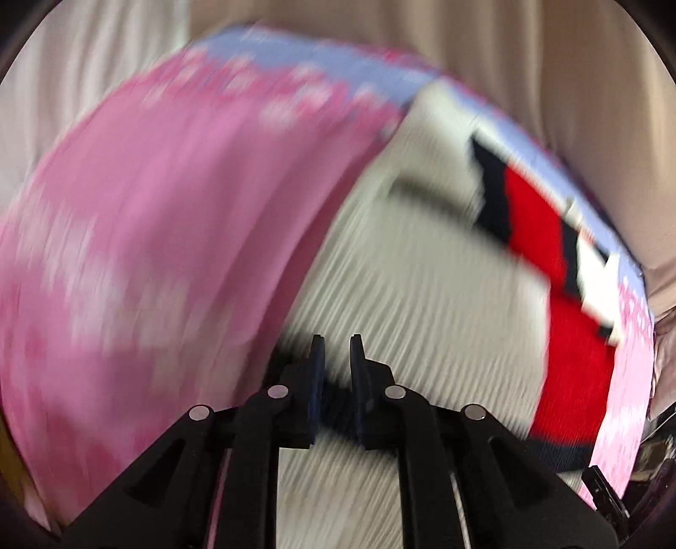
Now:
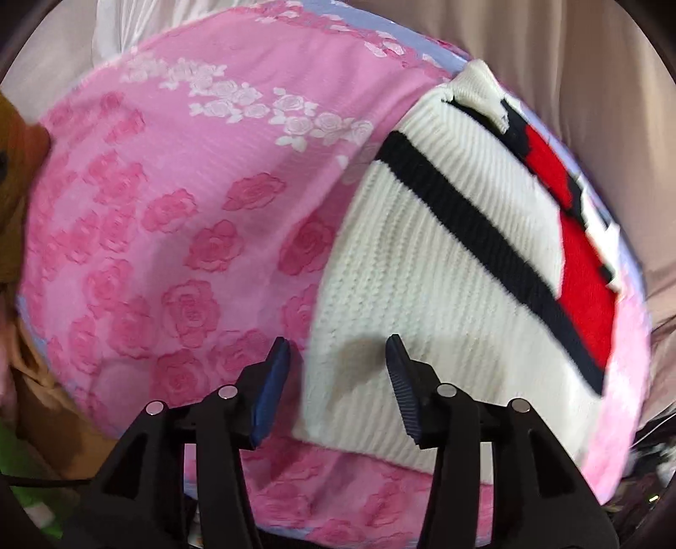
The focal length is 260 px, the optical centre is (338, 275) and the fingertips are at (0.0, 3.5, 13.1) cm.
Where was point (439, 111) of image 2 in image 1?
[369, 229]
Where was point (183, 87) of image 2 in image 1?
[60, 282]
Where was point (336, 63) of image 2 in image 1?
[214, 178]
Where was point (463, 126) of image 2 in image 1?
[408, 242]
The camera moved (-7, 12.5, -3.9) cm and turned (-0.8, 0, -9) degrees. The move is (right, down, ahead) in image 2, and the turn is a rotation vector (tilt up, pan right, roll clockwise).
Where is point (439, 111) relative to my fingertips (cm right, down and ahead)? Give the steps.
Match in image 1: (369, 229)
Lens distortion: too large to triangulate
Depth by eye: about 18.9 cm
Right of the camera: about 9.2 cm
Down from the camera: about -14.8 cm
Offset = (right, down, depth) - fingertips = (9.2, -14.8, 18.9) - (0.0, 3.5, 13.1) = (9.2, -18.3, 5.8) cm
Would the fingertips close on that exact spot? no
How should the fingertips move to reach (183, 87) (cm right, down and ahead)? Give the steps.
Match in image 1: (60, 282)
Lens distortion: too large to triangulate
Depth by eye: about 14.3 cm
Right of the camera: about -12.7 cm
Down from the camera: about -15.4 cm
Offset = (right, down, depth) - fingertips = (-12.7, -15.4, 14.3) - (0.0, 3.5, 13.1) = (-12.7, -18.9, 1.2) cm
Would the fingertips close on that exact spot? no
